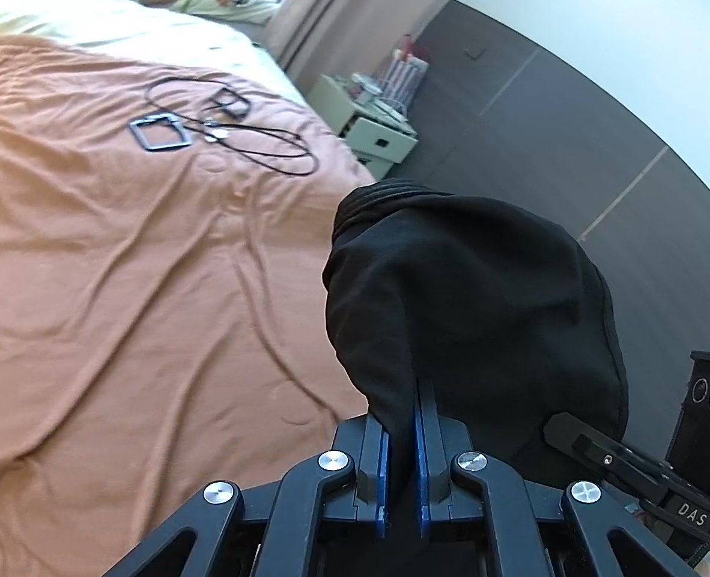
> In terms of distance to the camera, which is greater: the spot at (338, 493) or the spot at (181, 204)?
The spot at (181, 204)
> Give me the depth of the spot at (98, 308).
Roughly 0.290 m
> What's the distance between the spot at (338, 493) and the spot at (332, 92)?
Roughly 1.569 m
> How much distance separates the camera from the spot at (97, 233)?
Roughly 0.334 m
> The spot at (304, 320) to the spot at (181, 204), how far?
Roughly 0.220 m
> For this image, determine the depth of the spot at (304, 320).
Roughly 0.432 m
